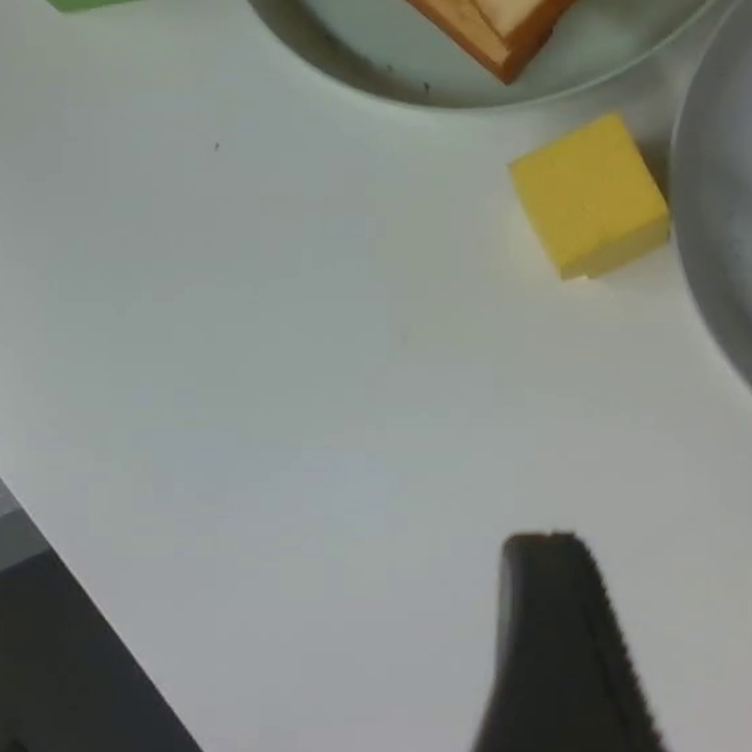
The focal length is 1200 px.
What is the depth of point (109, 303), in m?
0.422
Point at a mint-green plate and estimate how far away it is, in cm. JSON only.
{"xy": [324, 1], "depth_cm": 41.8}
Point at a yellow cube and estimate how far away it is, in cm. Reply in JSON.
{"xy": [590, 194], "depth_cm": 35.0}
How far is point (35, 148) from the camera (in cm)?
44.2
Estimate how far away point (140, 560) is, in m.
0.403
